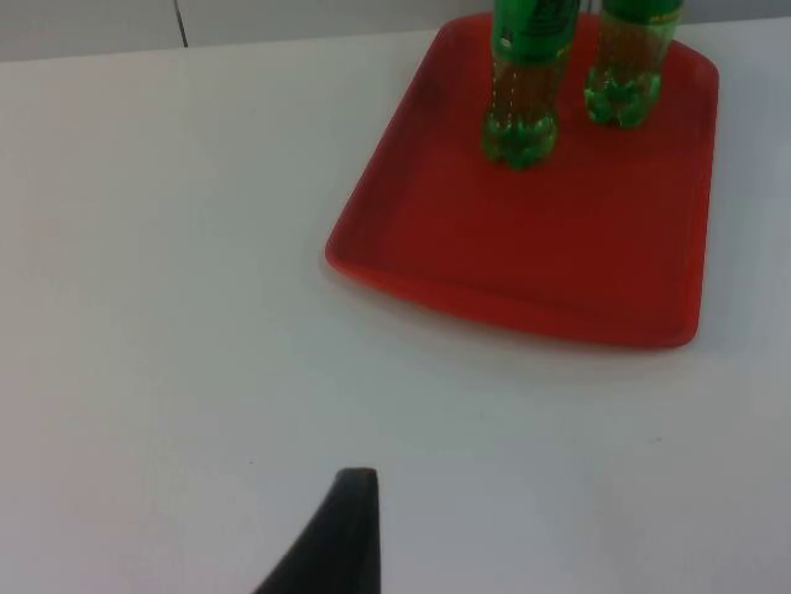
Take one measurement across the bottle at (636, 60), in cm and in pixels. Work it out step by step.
Physical size ≈ 5.2 cm
Opposite edges: (598, 52), (662, 66)
Size in the image = √((662 − 598)² + (66 − 52)²) = 66 px
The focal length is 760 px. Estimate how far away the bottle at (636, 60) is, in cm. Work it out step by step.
Distance = focal length × physical size ÷ size in the image = 760 × 5.2 ÷ 66 = 59.9 cm
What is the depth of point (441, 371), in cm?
48.5
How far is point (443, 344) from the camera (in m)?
0.50
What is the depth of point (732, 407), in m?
0.47
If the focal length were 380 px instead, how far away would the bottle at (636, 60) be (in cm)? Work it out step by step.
Distance = focal length × physical size ÷ size in the image = 380 × 5.2 ÷ 66 = 29.9 cm
